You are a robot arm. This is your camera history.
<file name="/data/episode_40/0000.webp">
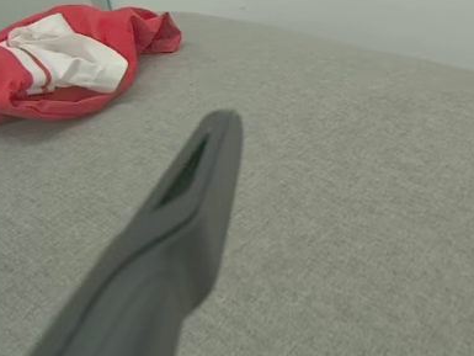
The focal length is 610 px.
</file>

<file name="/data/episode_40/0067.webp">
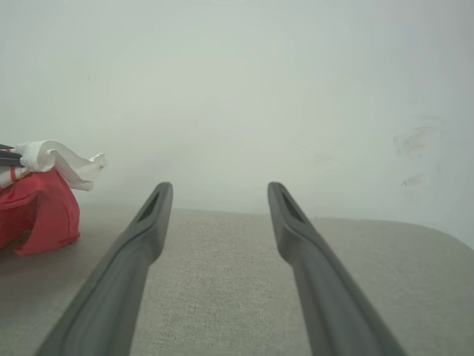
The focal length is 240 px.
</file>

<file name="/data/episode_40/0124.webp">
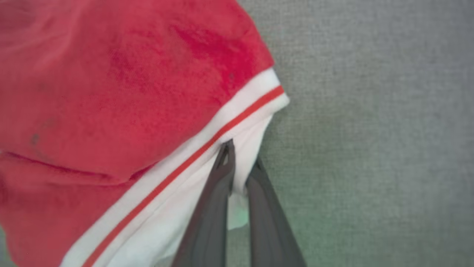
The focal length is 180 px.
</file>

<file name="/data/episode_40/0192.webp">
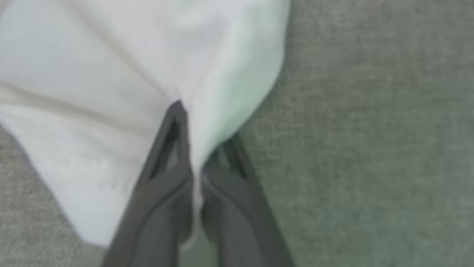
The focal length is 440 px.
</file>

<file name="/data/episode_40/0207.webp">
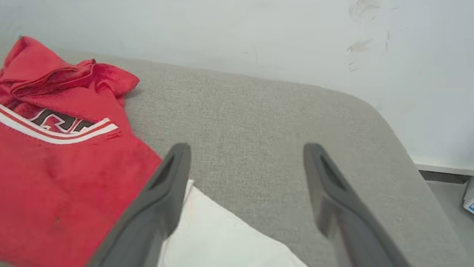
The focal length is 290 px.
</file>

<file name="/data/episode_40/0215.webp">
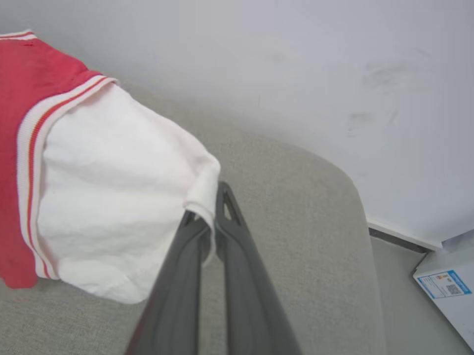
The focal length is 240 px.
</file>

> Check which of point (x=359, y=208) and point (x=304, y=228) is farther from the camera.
point (x=359, y=208)
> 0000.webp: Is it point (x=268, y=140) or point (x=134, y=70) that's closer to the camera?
point (x=268, y=140)
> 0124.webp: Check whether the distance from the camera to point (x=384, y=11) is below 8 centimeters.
no
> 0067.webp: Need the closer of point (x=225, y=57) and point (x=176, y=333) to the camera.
point (x=176, y=333)
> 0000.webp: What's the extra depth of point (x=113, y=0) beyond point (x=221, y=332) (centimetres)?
79.8 centimeters
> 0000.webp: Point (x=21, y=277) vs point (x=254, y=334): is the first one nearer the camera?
no
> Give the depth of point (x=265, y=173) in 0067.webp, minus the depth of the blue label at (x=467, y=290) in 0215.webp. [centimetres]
-9.2 centimeters
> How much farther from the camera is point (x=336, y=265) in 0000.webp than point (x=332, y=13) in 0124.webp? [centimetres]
16.5 centimeters
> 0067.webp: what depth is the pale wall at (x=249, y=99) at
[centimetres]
52.8 centimeters
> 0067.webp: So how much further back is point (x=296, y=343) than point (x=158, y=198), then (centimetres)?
12.7 centimeters
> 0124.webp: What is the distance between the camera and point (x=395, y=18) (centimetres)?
11.1 centimeters
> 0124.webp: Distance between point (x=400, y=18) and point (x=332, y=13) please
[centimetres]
4.6 centimeters
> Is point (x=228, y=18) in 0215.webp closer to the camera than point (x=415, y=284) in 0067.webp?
no
